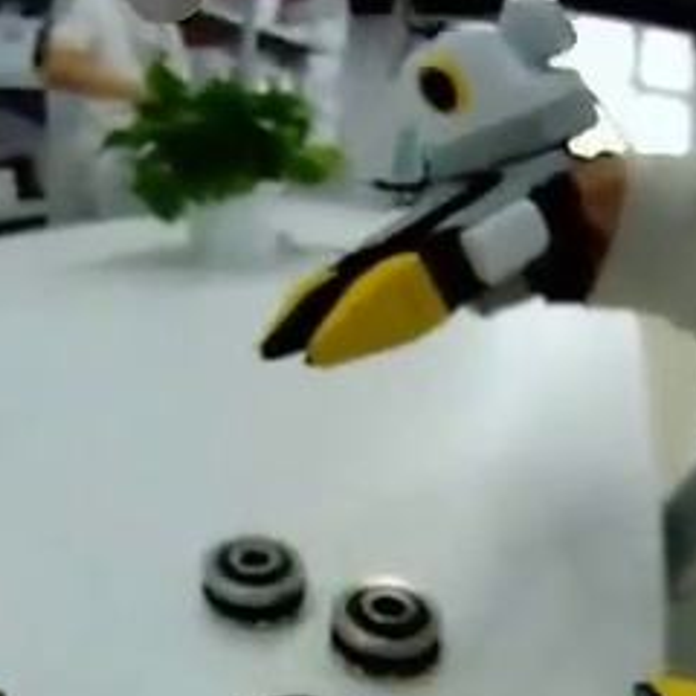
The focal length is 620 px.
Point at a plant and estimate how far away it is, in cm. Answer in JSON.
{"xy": [204, 143], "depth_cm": 79.7}
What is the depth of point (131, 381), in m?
0.457
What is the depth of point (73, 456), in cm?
34.6
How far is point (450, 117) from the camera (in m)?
0.248
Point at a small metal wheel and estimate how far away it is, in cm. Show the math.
Location: (250, 572)
Edge pixels: (204, 581), (305, 581)
Size in pixels = 305 - 204 = 101 px
Physical size ~ 3.9 cm
Distance = focal length * physical size / size in pixels = 620 * 3.9 / 101 = 23.9 cm
